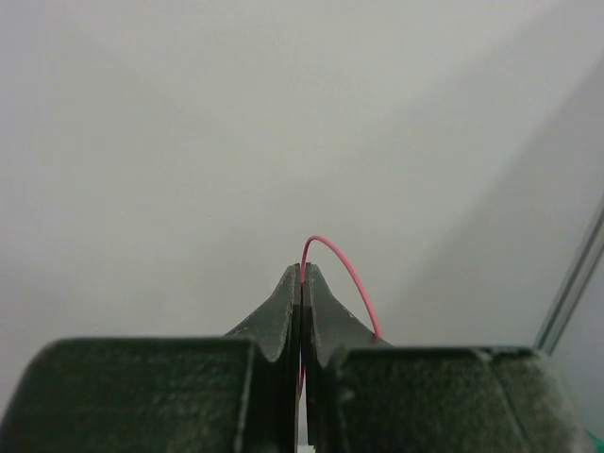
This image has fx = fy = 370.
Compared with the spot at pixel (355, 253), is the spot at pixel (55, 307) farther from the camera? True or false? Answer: false
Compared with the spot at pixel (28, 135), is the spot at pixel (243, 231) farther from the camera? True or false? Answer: true
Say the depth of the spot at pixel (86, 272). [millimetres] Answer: 366 mm from the camera.
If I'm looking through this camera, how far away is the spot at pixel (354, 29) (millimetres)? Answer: That's 359 mm.
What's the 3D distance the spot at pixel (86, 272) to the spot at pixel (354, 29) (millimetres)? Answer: ~358 mm
